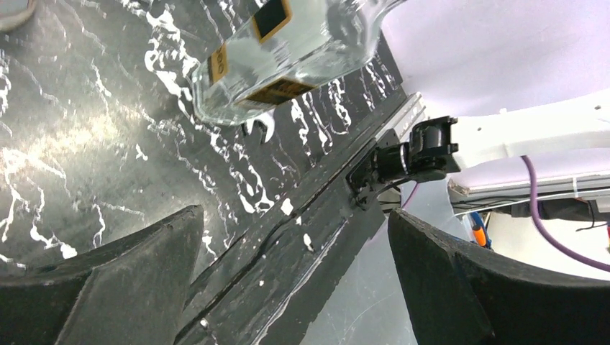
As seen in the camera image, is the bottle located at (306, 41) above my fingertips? yes
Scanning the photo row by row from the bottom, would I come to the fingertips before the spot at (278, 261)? no
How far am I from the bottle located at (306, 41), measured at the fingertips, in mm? 134
